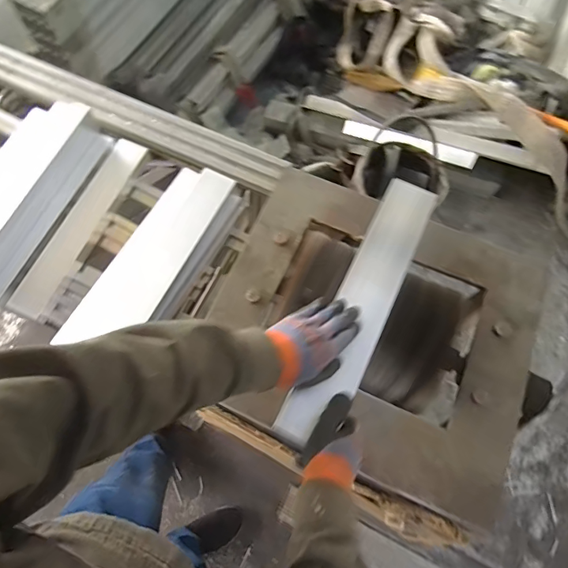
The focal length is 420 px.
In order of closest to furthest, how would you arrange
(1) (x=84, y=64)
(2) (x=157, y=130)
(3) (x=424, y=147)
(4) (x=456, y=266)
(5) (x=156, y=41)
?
(4) (x=456, y=266)
(2) (x=157, y=130)
(3) (x=424, y=147)
(1) (x=84, y=64)
(5) (x=156, y=41)

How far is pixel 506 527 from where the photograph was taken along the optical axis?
140.5 centimetres

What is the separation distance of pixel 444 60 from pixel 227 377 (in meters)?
1.64

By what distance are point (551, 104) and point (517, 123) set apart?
184mm

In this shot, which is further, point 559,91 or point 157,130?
point 559,91

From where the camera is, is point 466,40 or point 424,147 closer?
point 424,147

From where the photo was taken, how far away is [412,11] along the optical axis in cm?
177.1

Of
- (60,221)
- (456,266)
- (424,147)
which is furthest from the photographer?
(424,147)

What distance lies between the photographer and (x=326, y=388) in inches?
23.43

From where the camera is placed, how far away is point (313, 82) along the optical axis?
195.1cm

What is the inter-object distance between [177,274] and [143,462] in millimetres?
399

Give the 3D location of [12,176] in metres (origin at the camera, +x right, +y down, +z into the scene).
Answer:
(-0.613, -0.243, 0.893)

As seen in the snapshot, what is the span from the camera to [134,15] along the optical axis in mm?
1720

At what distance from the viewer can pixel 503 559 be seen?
1368 millimetres

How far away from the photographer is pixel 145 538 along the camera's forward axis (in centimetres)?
56.2

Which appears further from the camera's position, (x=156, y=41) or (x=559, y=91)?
(x=156, y=41)

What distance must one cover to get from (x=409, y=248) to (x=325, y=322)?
8.40 inches

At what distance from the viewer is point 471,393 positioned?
74.2 cm

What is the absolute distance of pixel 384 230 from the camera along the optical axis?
2.442 ft

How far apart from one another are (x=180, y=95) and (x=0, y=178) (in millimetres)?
1108

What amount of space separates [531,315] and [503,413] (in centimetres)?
18.9

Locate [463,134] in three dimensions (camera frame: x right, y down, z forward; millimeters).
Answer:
(625, -529, 1583)

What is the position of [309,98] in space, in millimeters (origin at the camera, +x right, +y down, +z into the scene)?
(94, -768, 1784)
